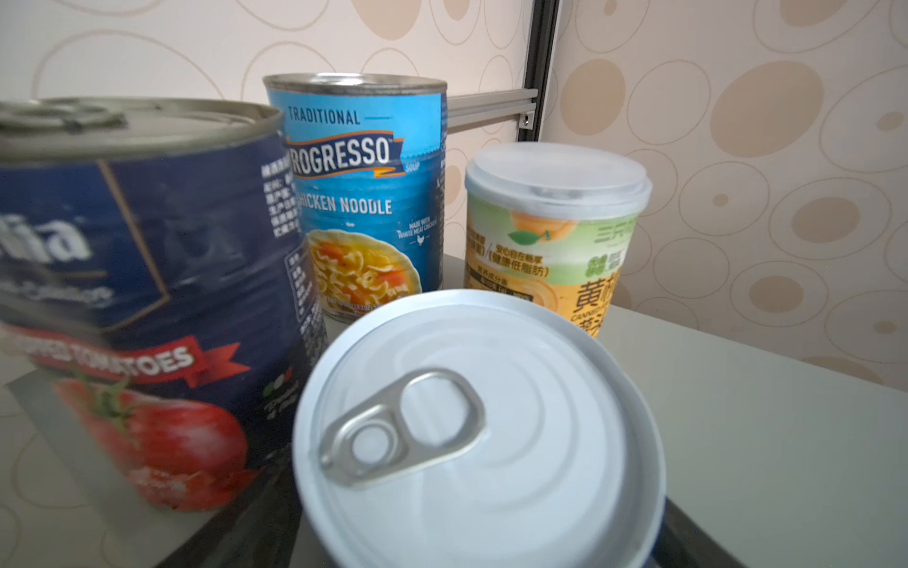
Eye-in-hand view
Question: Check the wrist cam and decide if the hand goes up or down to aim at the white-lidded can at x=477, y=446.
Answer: Up.

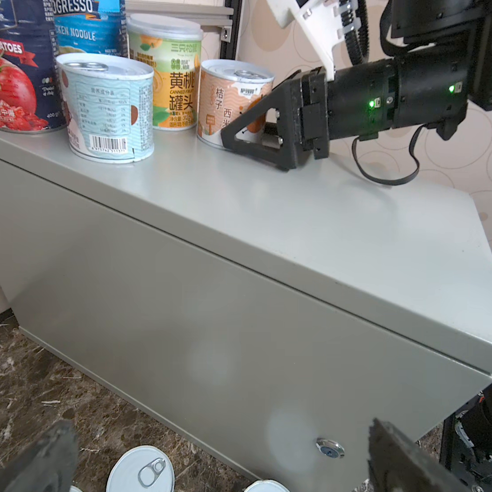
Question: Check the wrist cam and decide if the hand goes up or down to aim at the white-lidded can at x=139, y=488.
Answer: Down.

